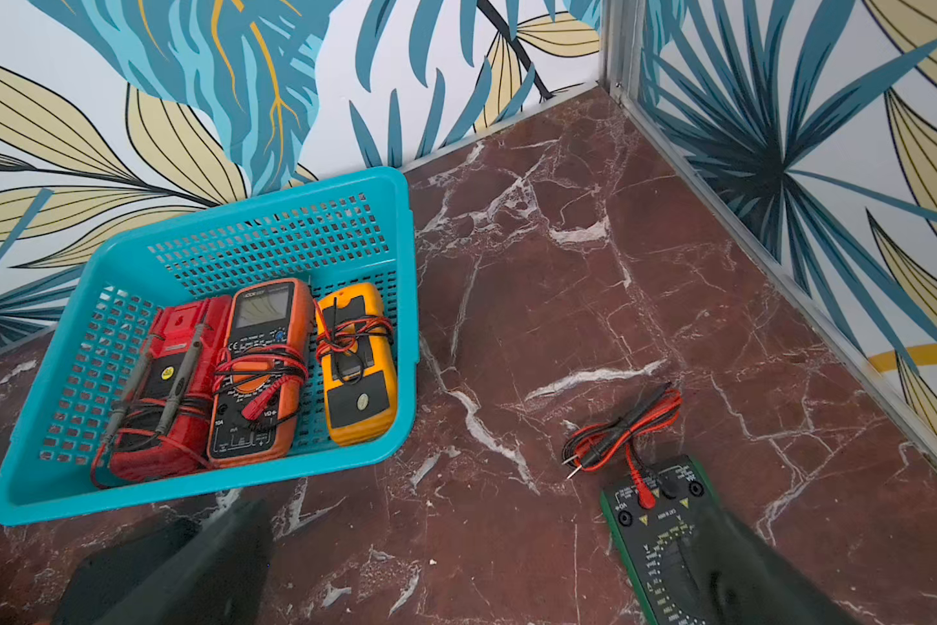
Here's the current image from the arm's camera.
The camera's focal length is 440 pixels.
Query: Seen through the back of a slide of this image, which side holds the orange multimeter at (262, 369), right or left?
Result: right
Query: In a sideways sweep starting at the far left edge of the camera view, does the gripper line up with the orange multimeter at (262, 369) after or before its current spot?
Result: before
